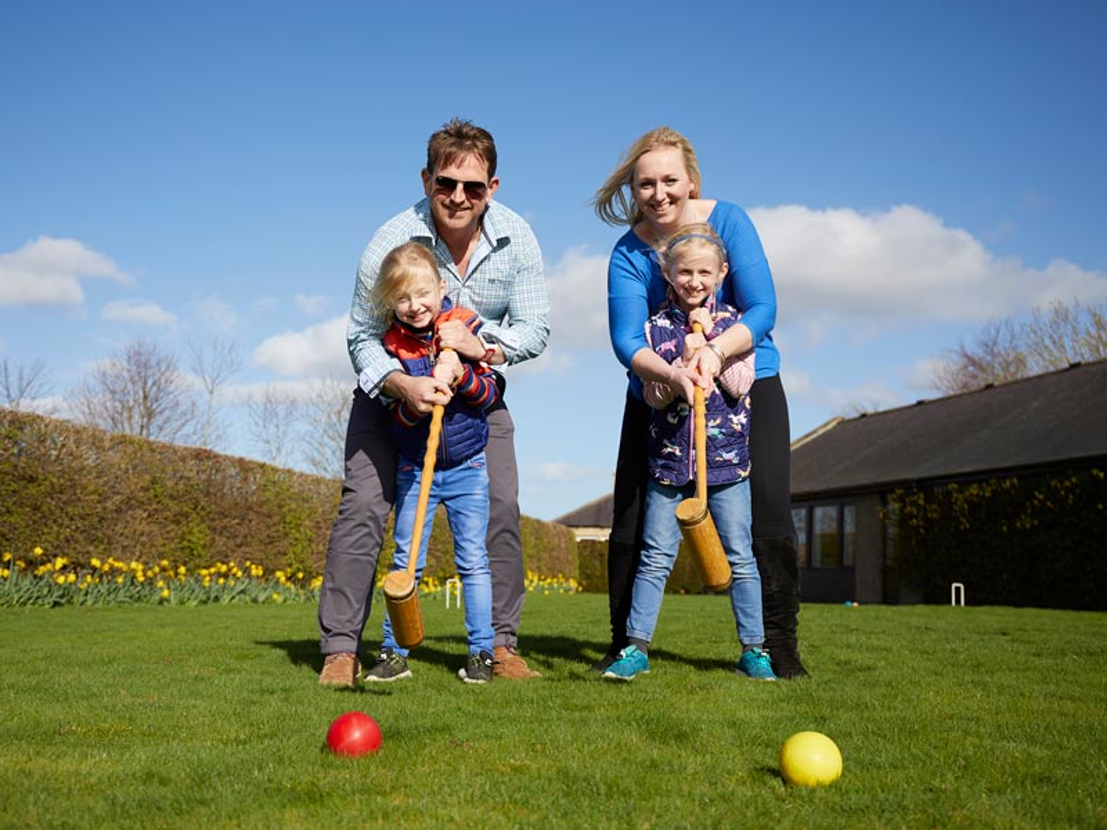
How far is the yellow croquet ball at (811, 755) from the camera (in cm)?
236.9
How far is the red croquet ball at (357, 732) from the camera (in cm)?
261.0
